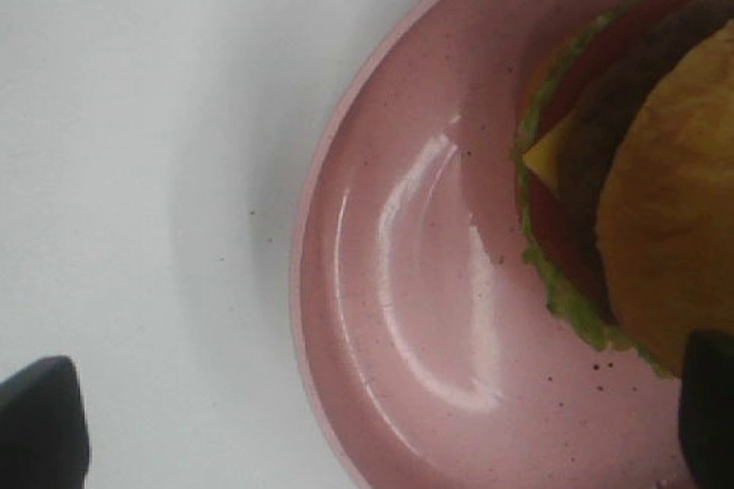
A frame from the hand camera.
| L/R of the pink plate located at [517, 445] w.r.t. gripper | right |
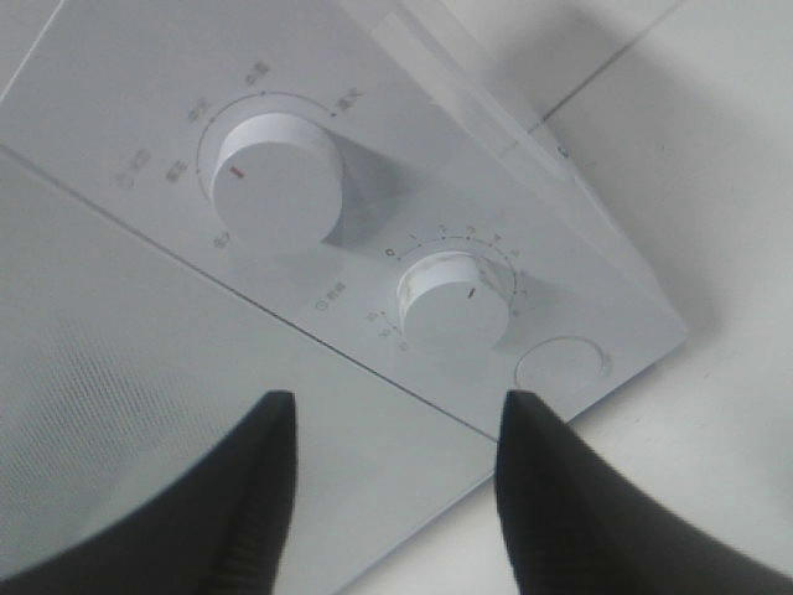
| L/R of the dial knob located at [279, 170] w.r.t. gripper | left |
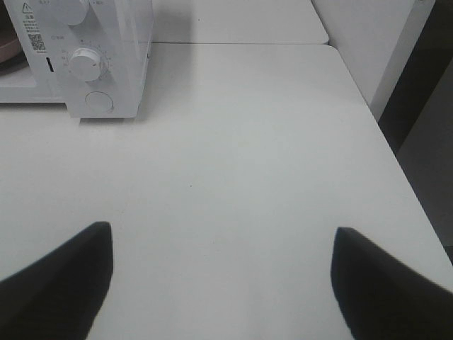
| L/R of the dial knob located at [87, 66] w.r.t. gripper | left |
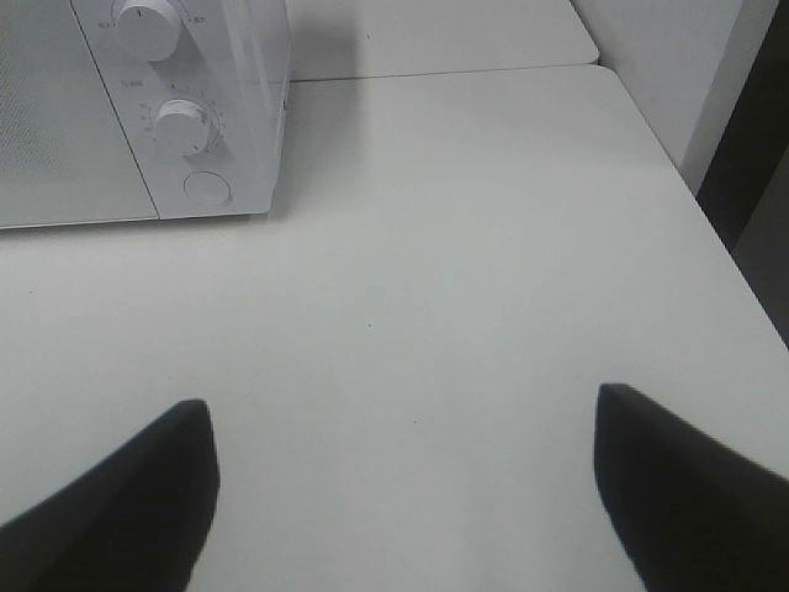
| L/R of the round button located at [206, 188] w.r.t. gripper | left |
